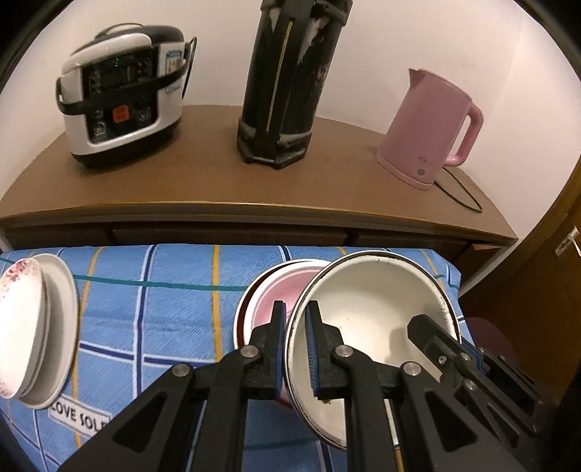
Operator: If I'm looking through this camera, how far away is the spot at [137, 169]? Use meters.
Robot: Approx. 0.241 meters.
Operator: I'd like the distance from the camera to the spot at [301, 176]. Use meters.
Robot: Approx. 0.302 meters.
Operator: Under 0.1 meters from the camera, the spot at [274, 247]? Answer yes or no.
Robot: No.
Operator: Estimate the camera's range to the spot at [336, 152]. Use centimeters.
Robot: Approx. 38.9 centimeters.
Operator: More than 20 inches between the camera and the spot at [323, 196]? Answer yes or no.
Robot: No.
